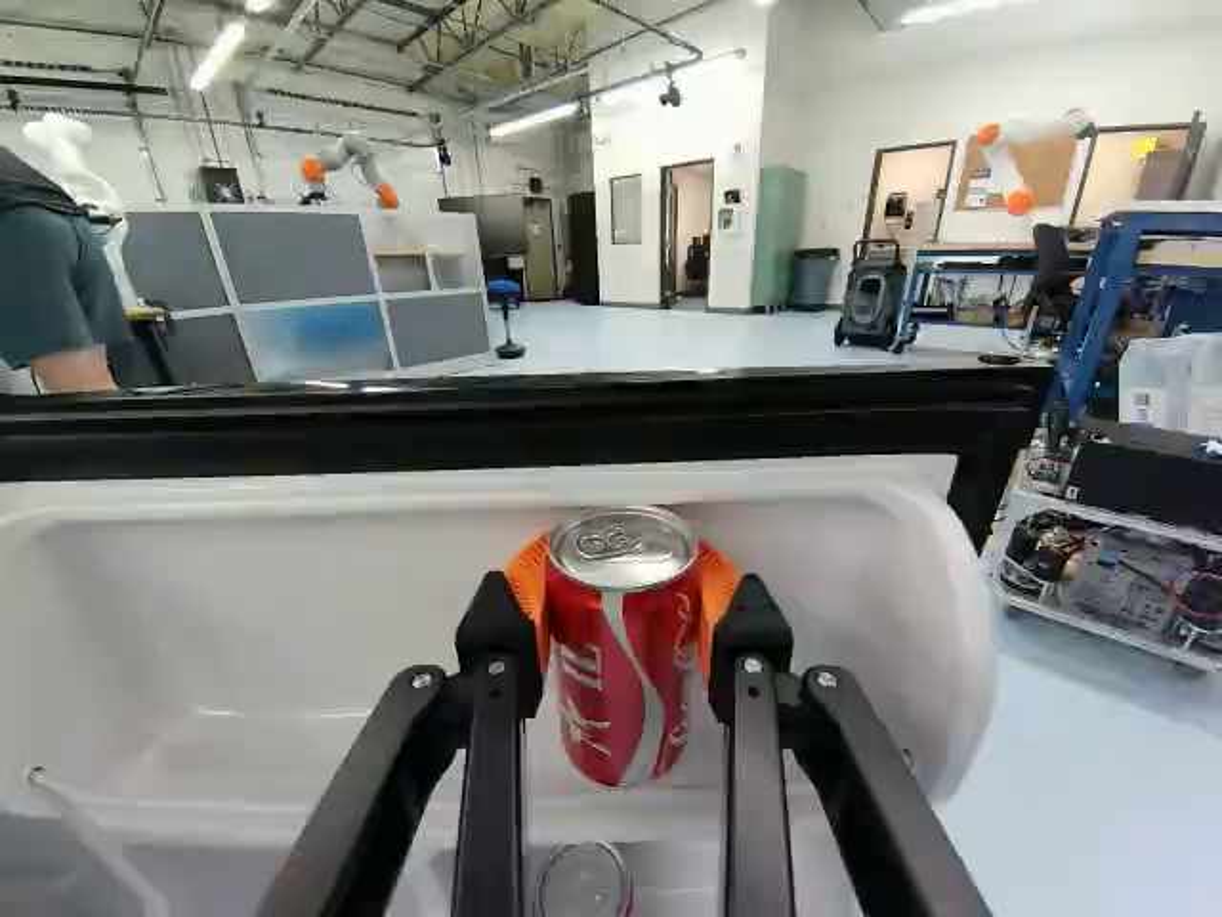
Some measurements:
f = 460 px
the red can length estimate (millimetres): 97
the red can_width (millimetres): 46
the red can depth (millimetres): 143
